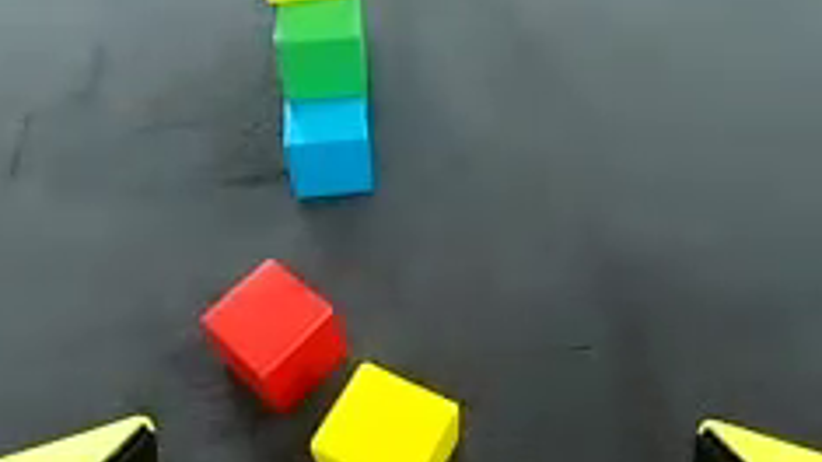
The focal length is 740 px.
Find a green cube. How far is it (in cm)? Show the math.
Location: (323, 33)
Opposite edges: (315, 0), (325, 98)
Apparent span = √((325 - 315)² + (98 - 0)²) = 99 px
True span ≈ 3.6 cm
Distance from the camera = focal length × true span / apparent span = 740 × 3.6 / 99 = 26.9 cm
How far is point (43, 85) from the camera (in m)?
0.336
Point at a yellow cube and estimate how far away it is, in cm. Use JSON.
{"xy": [383, 442], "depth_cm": 19.1}
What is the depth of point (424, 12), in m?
0.357
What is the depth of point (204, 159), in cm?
29.9
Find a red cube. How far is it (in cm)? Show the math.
Location: (274, 330)
Opposite edges: (232, 288), (324, 380)
Apparent span = √((324 - 232)² + (380 - 288)²) = 130 px
True span ≈ 4.1 cm
Distance from the camera = focal length × true span / apparent span = 740 × 4.1 / 130 = 23.3 cm
